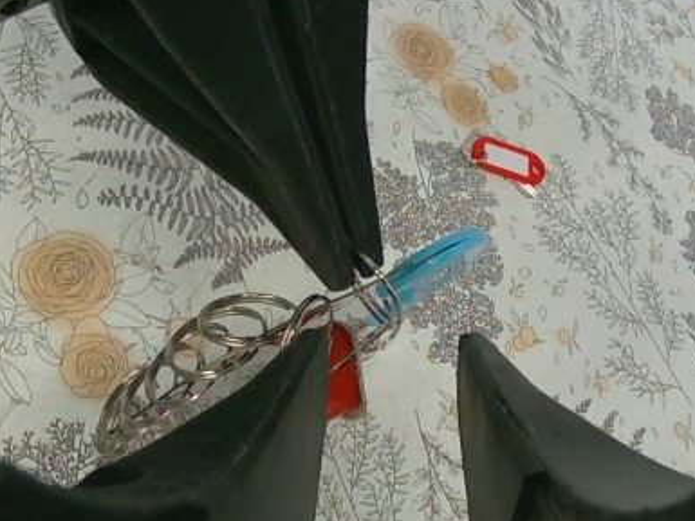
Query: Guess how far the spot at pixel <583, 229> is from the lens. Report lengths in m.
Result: approx. 0.412 m
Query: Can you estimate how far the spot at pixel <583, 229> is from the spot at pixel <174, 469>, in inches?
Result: approx. 14.6 in
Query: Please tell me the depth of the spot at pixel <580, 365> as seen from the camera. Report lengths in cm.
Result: approx. 37.8 cm
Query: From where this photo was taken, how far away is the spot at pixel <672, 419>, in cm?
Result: approx. 38.7 cm
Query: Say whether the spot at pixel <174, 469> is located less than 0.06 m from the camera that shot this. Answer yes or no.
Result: no
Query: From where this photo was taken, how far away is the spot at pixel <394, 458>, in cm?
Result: approx. 32.5 cm
